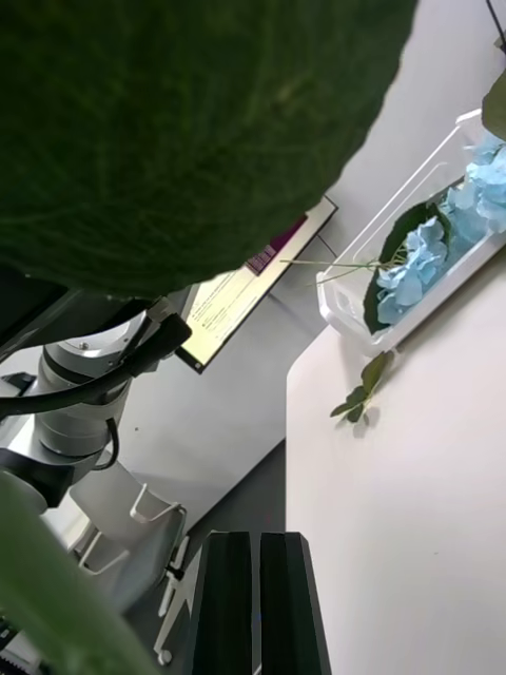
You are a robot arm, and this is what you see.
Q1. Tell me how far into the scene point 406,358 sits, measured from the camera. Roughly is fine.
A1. About 57 centimeters

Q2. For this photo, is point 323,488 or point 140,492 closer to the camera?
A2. Point 323,488

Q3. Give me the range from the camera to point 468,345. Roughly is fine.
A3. About 47 centimeters

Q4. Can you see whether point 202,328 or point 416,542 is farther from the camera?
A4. Point 202,328

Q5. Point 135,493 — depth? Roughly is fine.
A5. About 223 centimeters

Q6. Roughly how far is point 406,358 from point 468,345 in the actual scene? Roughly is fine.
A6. About 11 centimeters

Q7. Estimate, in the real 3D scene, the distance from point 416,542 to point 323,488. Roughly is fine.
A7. About 19 centimeters

